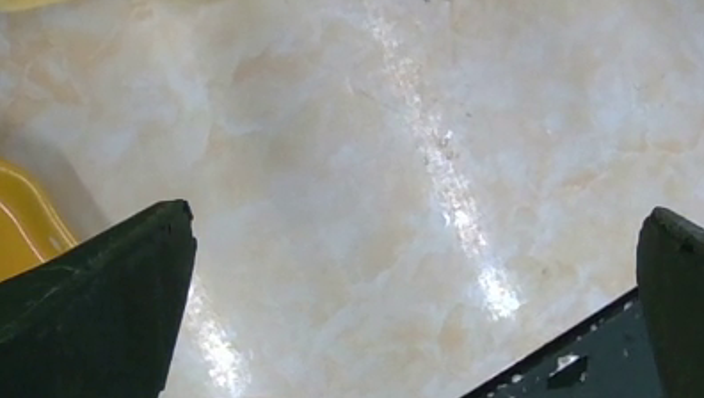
Question: From the camera, how far is the surface at <292, 256>?
Answer: 13.4 inches

Question: What's the 3D distance the surface at <585, 103> to the surface at <557, 164>?
Answer: 1.4 inches

Question: How far is the surface at <607, 2> located from the surface at <54, 132>?
Answer: 10.5 inches

Question: Please report the distance between the lens and the surface at <54, 132>.
Answer: 12.1 inches

Question: Estimate how far from the lens the surface at <530, 366> is.
Answer: 14.9 inches

Question: Give the depth of the surface at <182, 361> relative to the camera.
Answer: 13.0 inches

